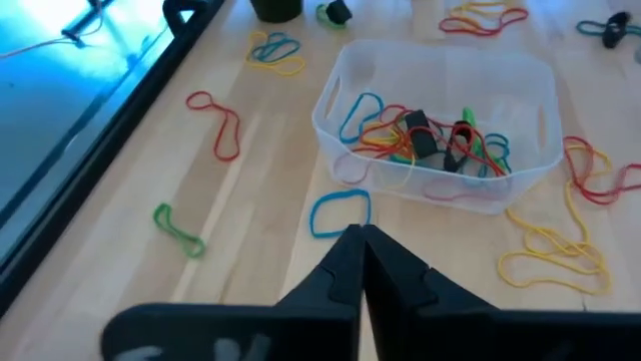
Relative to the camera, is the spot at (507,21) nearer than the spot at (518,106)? no
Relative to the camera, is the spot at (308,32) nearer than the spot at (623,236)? no
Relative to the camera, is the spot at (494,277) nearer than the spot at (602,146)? yes
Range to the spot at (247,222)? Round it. ~12in
